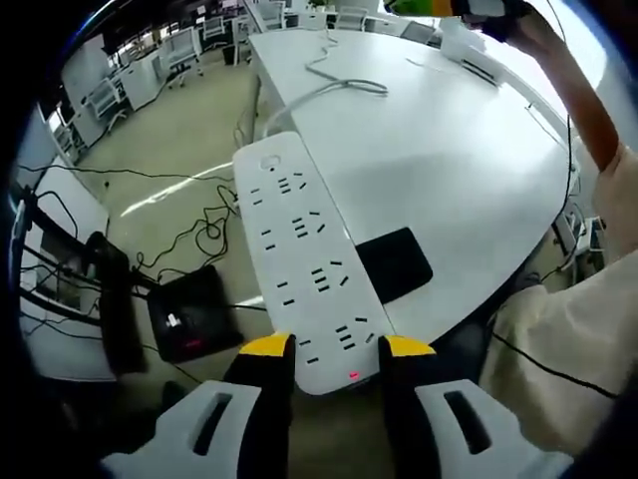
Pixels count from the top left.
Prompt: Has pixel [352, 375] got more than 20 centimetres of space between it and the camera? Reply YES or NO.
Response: NO

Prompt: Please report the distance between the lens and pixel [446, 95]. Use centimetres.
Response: I'd say 35 centimetres.

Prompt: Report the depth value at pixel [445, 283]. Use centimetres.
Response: 16 centimetres from the camera.

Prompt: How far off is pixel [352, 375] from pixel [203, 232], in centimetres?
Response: Best guess: 107 centimetres.

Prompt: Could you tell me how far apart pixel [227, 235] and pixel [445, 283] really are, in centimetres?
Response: Close to 100 centimetres.

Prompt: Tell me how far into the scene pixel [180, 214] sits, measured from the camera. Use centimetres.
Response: That's 96 centimetres.

